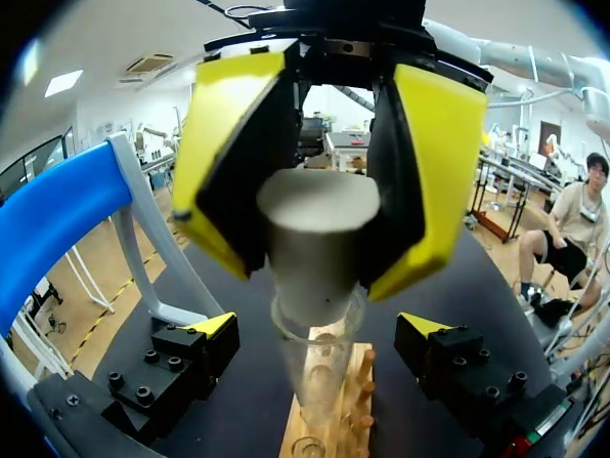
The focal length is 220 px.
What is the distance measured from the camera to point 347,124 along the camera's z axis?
4.535 m

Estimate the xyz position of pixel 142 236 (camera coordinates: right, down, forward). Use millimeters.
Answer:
(-2023, 68, 2154)

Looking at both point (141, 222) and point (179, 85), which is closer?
point (141, 222)

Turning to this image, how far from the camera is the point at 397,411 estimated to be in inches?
5.95

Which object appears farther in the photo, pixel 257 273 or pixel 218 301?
pixel 257 273

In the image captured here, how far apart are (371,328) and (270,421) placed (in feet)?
0.567

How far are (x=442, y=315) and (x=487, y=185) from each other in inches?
167.92

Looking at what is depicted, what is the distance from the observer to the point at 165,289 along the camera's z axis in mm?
336

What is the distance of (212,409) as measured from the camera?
0.536ft

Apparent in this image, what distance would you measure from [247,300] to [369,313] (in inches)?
7.25

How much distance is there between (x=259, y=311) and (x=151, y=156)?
141.67 inches

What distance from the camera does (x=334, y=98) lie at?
4.259 m

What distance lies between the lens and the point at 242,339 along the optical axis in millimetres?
253

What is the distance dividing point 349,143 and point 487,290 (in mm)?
1615

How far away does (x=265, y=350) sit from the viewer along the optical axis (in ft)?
0.781

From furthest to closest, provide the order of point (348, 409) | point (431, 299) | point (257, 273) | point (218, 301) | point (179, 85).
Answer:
point (179, 85) > point (257, 273) > point (218, 301) > point (431, 299) > point (348, 409)

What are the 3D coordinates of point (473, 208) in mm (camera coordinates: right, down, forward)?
(1947, -259, 1966)

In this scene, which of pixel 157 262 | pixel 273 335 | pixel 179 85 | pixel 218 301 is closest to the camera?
pixel 273 335

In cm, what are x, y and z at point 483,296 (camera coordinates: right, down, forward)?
(30.1, 11.2, 26.2)

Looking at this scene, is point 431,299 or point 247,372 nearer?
point 247,372

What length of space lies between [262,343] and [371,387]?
0.159 metres

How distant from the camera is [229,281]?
0.354 meters

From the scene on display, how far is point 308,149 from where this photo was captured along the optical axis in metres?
2.936
